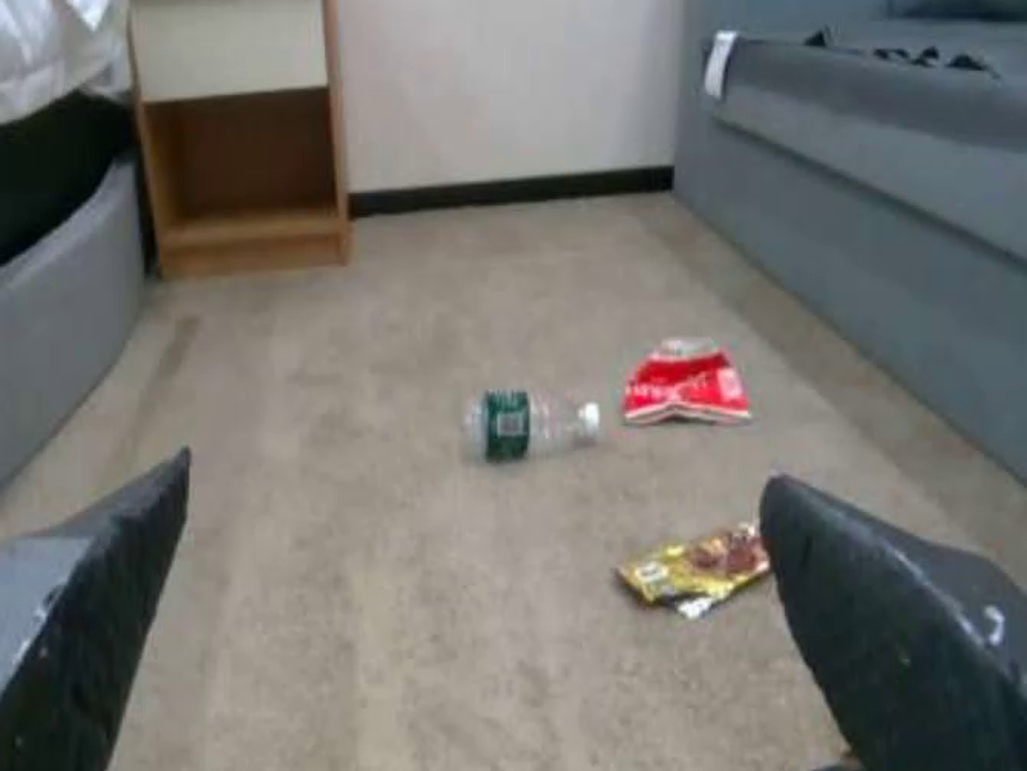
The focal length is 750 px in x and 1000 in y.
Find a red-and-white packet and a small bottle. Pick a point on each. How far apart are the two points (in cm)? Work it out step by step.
Red-and-white packet: at (685, 382), depth ≈ 103.3 cm
Small bottle: at (531, 423), depth ≈ 95.1 cm
Gap in the image plane ≈ 23.1 cm
Depth gap = 103.3 − 95.1 = 8.2 cm
Total distance = √(gap in the image plane² + depth gap²) = √(23.1² + 8.2²) = 24.5 cm
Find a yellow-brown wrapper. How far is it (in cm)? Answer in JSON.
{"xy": [696, 566], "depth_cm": 76.5}
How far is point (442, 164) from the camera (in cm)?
186.9
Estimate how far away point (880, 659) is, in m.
0.100
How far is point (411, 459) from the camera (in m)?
0.981
